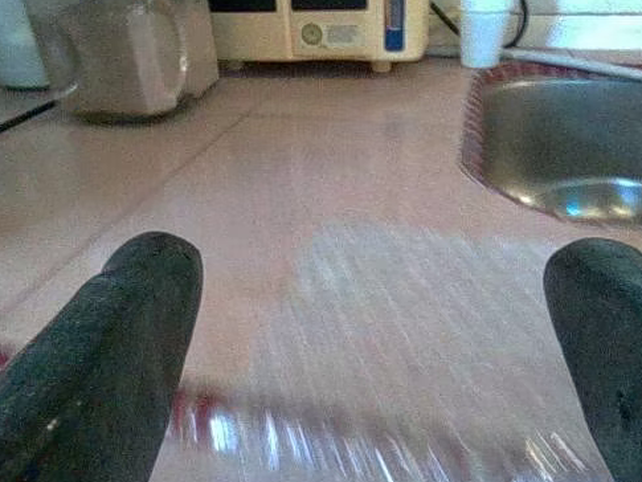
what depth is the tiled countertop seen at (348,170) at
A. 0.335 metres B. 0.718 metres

A

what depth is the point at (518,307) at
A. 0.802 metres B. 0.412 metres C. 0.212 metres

C

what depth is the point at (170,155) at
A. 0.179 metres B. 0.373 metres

B

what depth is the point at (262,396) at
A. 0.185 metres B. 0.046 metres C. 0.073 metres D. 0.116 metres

A

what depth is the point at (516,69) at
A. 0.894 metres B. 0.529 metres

B

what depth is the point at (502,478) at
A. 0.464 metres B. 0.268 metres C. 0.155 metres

C

